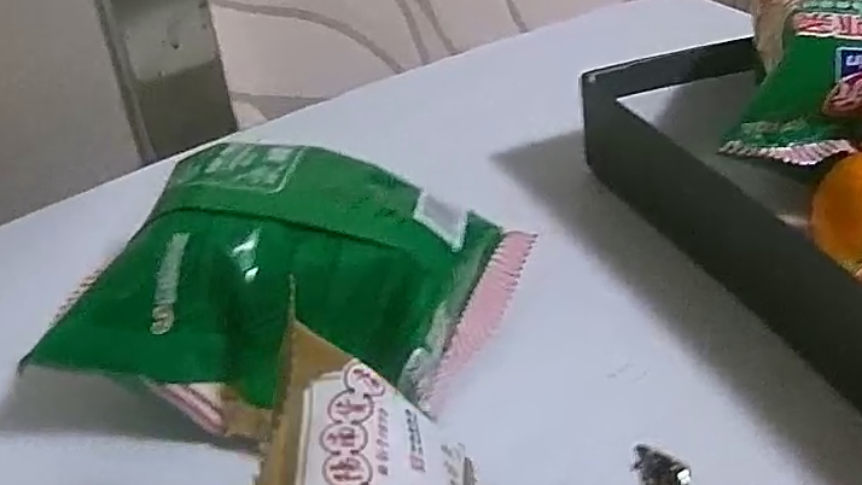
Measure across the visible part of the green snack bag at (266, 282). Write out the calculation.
Physical span ≈ 8.0 cm
Opposite edges: (244, 403), (293, 146)
Span in the image = √((293 - 244)² + (403 - 146)²) = 262 px
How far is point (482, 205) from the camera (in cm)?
35.2
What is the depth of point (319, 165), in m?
0.268
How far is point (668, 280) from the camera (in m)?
0.297
